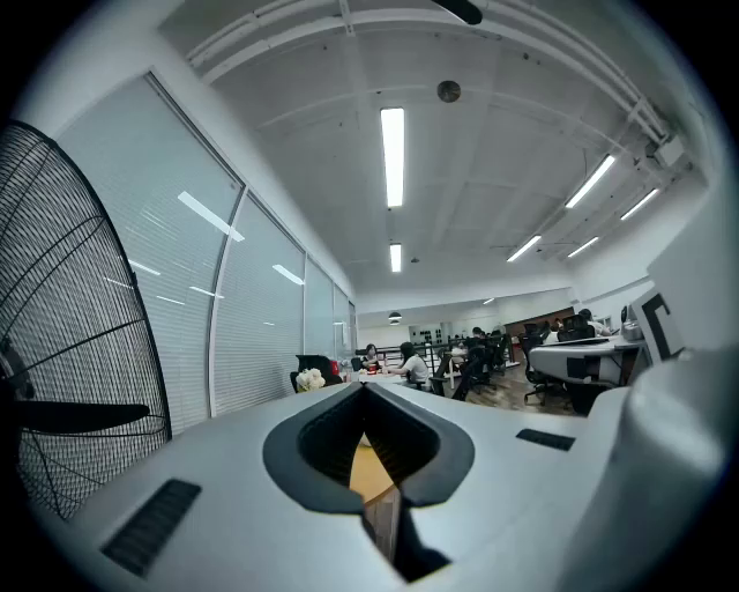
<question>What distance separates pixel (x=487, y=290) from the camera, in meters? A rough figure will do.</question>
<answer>4.9 meters</answer>
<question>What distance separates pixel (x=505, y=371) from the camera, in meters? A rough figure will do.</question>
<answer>3.9 meters</answer>
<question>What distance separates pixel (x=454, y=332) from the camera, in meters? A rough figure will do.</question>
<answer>5.7 meters</answer>
